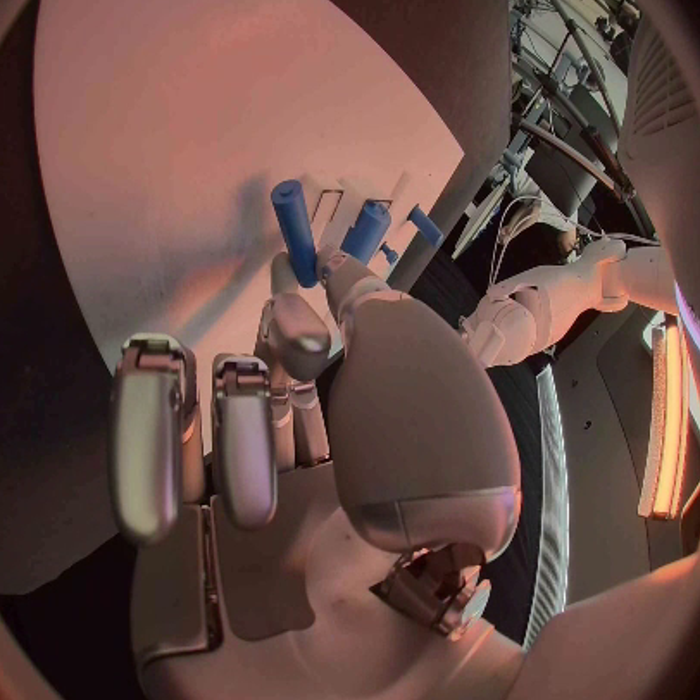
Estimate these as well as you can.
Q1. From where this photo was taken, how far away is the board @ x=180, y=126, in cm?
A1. About 4.6 centimeters.

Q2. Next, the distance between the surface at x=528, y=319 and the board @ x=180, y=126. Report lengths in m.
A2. It's about 0.407 meters.

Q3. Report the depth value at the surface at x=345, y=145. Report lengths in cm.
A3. It's about 10.9 centimeters away.

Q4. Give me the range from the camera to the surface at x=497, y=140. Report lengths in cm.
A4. 34.6 centimeters.

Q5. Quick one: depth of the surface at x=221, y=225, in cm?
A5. Close to 8.6 centimeters.

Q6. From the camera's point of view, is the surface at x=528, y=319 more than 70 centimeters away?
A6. No

